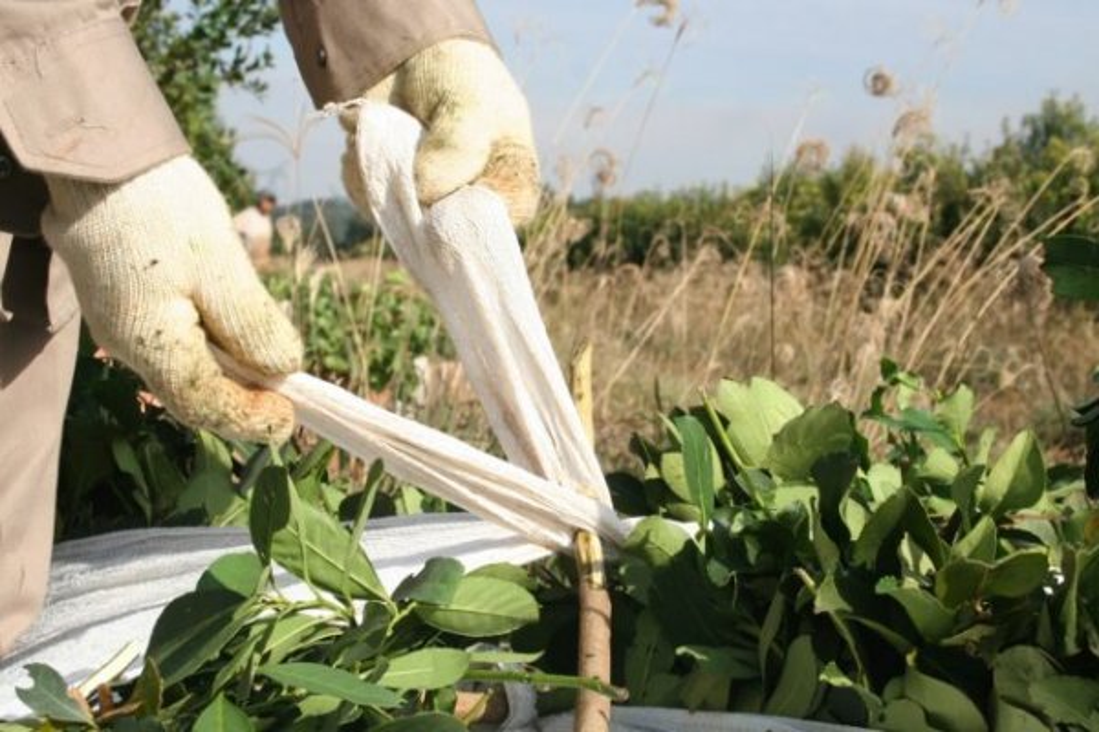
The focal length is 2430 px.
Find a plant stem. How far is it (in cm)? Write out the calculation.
Position in the image: (546, 681)
Edges: (466, 672), (629, 694)
Size in pixels = sqrt((629 - 466)^2 + (694 - 672)^2) = 164 px
Actual size: about 8.7 cm
Distance = focal length * actual size / size in pixels = 2430 * 8.7 / 164 = 128.9 cm
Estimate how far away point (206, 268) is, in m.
1.417
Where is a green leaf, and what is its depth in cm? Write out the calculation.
Position in the image: (330, 683)
Edges: (261, 667), (400, 701)
Size in pixels = sqrt((400 - 261)^2 + (701 - 667)^2) = 143 px
Actual size: about 7.3 cm
Distance = focal length * actual size / size in pixels = 2430 * 7.3 / 143 = 124.0 cm
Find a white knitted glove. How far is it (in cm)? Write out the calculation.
Position in the image: (174, 293)
Edges: (72, 180), (284, 440)
Size in pixels = sqrt((284 - 72)^2 + (440 - 180)^2) = 335 px
Actual size: about 19.6 cm
Distance = focal length * actual size / size in pixels = 2430 * 19.6 / 335 = 142.2 cm
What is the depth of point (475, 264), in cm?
144.2
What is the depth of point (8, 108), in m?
1.407
